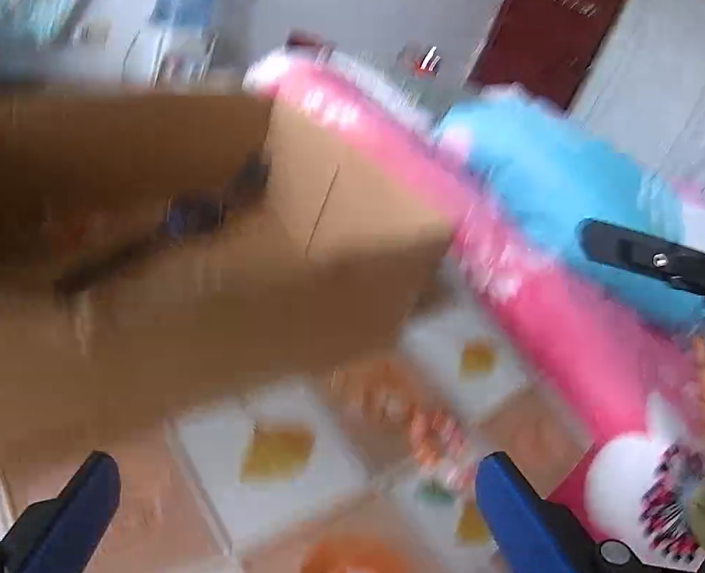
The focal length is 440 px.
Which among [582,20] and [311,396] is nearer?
[311,396]

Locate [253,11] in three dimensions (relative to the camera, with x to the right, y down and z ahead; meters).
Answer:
(-0.404, -1.297, 1.736)

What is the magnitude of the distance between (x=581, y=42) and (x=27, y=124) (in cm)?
283.7

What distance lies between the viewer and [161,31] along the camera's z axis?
1411mm

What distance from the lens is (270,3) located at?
1.75 metres

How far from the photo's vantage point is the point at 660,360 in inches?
18.51

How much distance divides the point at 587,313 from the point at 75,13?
190.1cm

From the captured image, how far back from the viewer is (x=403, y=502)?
236 mm

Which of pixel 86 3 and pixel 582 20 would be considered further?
pixel 582 20

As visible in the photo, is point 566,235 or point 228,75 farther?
point 228,75

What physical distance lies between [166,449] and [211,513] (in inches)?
1.67

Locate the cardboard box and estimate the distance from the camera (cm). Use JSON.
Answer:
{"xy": [120, 263], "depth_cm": 28.6}

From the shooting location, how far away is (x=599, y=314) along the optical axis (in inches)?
18.35

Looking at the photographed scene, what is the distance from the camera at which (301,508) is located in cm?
21.0

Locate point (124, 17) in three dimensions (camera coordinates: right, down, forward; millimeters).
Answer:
(-876, -1152, 1403)

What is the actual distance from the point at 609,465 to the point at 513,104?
0.47 metres

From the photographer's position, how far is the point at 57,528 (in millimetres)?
63

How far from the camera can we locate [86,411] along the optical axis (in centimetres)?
16.3
